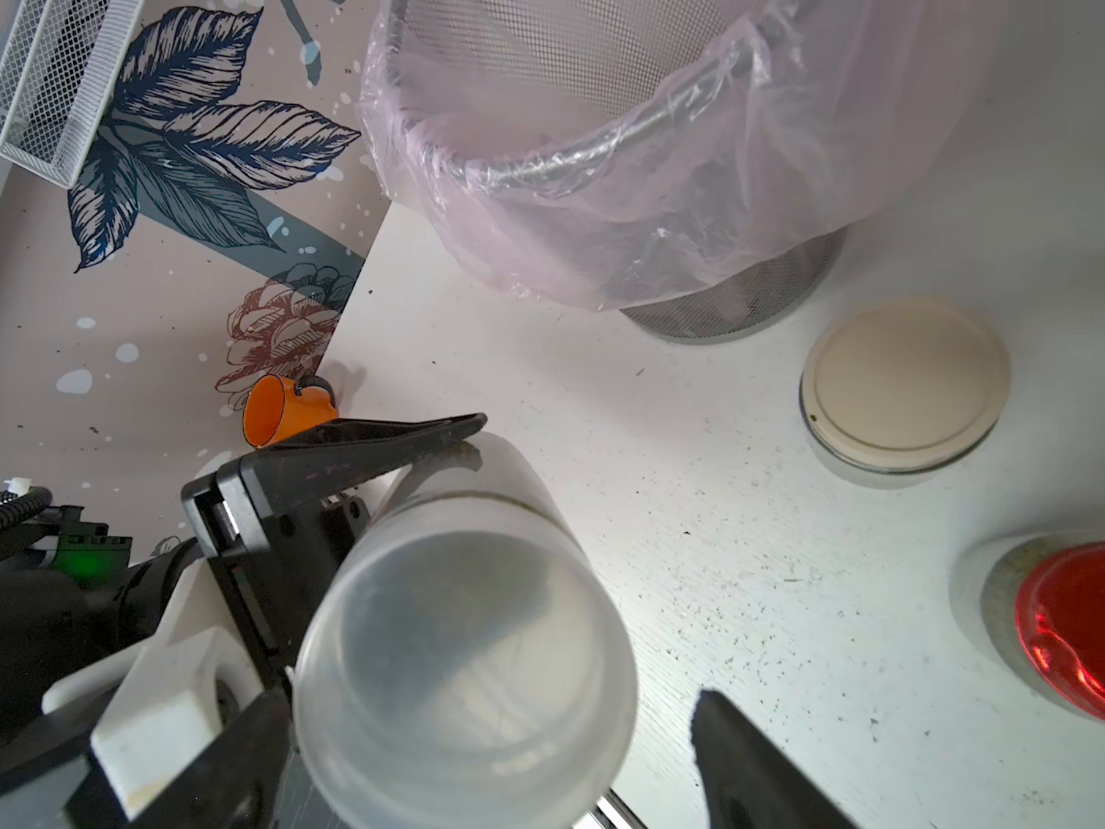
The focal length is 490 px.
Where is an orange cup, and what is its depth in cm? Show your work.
Location: (280, 410)
Edge pixels: (243, 419), (330, 390)
Size in the image = √((330 - 243)² + (419 - 390)²) = 92 px
Actual size ≈ 11.4 cm
Depth = focal length × actual size / size in the image = 490 × 11.4 / 92 = 60.7 cm
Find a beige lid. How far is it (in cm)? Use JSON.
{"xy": [904, 383], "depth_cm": 24.1}
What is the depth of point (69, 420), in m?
0.590
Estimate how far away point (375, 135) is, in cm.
26.1
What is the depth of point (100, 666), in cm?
12.0
